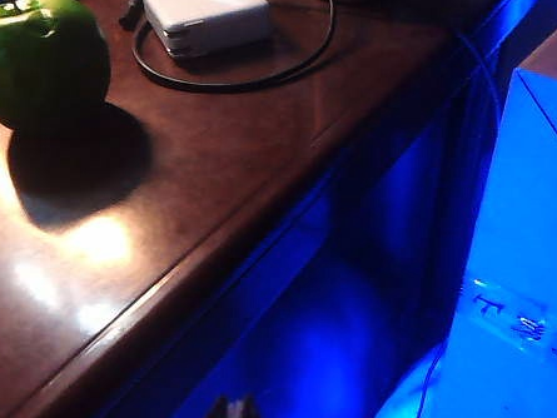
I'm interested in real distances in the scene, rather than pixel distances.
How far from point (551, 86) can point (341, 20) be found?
0.189m

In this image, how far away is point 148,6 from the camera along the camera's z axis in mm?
425

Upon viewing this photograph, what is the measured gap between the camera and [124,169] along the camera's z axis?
31.0 cm

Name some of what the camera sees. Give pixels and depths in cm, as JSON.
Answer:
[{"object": "white power brick", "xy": [207, 9], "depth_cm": 40.3}]

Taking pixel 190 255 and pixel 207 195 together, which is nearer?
pixel 190 255

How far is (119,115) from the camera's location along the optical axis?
354mm

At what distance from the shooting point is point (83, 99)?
1.056 feet

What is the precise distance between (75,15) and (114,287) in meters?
0.159

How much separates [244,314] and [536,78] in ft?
0.667

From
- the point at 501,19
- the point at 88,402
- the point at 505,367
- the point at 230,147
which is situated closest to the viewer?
the point at 88,402

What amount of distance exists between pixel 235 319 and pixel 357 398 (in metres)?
0.646

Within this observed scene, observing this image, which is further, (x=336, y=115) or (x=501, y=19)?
(x=501, y=19)

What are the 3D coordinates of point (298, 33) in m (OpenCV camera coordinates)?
(0.015, -0.135, 0.433)

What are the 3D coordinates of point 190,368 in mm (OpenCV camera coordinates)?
(-39, 71, 257)

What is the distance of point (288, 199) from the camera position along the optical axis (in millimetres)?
291

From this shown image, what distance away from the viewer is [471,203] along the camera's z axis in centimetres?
84.3

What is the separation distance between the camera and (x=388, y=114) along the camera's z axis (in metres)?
0.355

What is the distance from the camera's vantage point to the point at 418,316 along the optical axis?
1004mm
